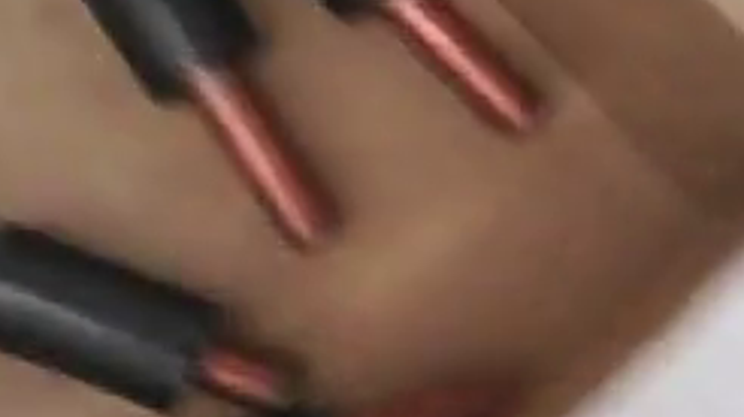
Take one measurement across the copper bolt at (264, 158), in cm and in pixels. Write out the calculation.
True size: about 2.9 cm
Endpoints: (205, 71), (323, 243)
Apparent size = sqrt((323 - 205)^2 + (243 - 71)^2) = 209 px
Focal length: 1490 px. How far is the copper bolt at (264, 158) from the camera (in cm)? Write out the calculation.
Depth = focal length * true size / apparent size = 1490 * 2.9 / 209 = 20.7 cm
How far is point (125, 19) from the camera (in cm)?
20.6
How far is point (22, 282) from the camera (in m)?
0.200
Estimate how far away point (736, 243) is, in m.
0.199
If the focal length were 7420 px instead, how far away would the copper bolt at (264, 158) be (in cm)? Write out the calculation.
Depth = focal length * true size / apparent size = 7420 * 2.9 / 209 = 103.0 cm
